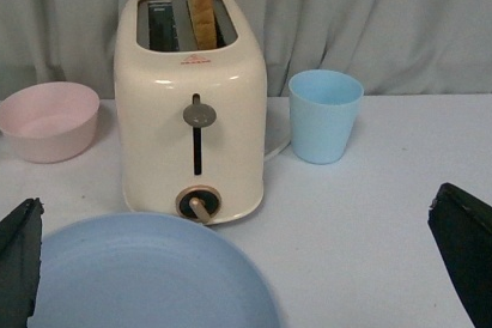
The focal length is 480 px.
If the arm adds an item to the left end of the row formed by the toaster and the light blue cup, which one does it go next to, the toaster or the light blue cup? Return JSON.
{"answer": "the toaster"}
To pan the camera from the light blue cup toward the toaster, which way should it not turn, left or right? Return JSON.
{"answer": "right"}
